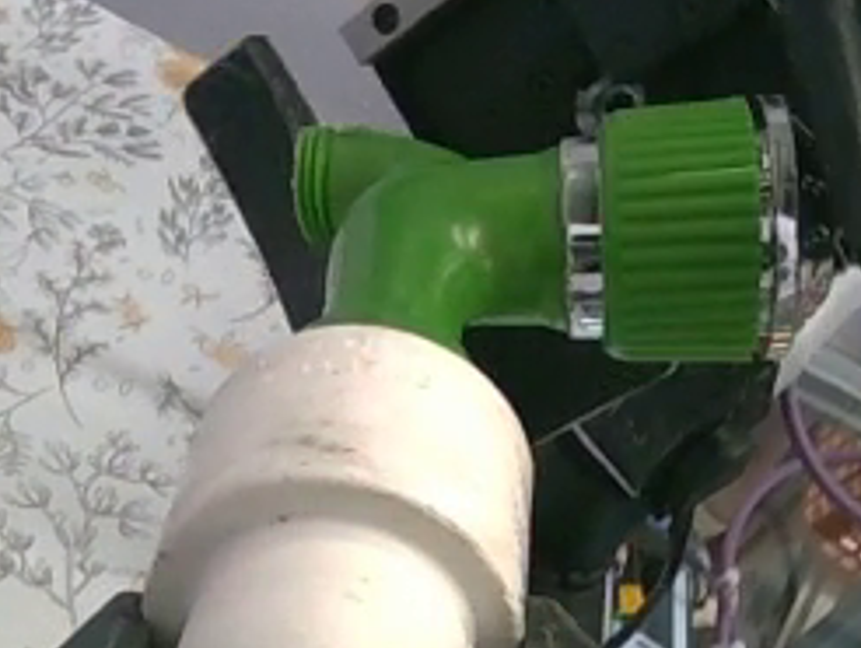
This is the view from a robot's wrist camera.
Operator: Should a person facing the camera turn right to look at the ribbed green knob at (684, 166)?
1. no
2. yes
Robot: 1
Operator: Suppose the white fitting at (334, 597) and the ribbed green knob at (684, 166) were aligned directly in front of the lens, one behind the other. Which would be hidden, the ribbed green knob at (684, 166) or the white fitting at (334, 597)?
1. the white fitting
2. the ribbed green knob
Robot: 2
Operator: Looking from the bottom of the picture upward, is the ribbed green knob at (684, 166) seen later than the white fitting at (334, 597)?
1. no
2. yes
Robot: 2
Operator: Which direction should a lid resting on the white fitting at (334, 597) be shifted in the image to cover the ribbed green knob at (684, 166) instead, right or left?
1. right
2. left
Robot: 1
